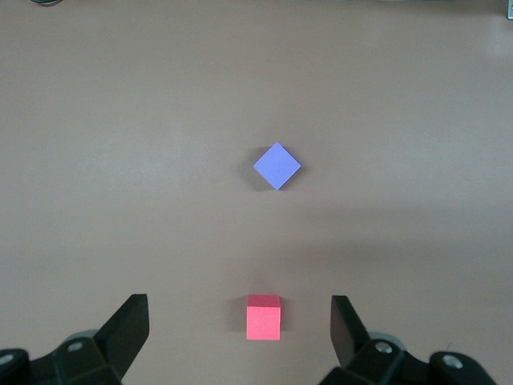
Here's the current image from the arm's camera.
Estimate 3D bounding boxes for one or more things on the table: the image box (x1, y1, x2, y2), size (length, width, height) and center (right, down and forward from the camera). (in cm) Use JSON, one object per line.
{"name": "pink cube", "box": [247, 294, 281, 340], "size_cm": [6.8, 5.9, 5.9], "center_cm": [1.3, 23.0, 58.2]}

